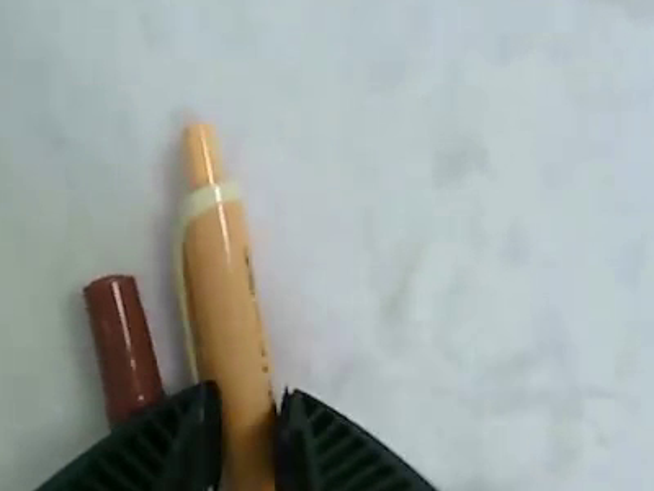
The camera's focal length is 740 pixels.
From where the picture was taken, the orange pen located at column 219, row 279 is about 13 centimetres away.
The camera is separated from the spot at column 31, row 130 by 13 centimetres.
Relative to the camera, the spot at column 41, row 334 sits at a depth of 13 centimetres.
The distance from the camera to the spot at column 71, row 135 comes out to 13 centimetres.
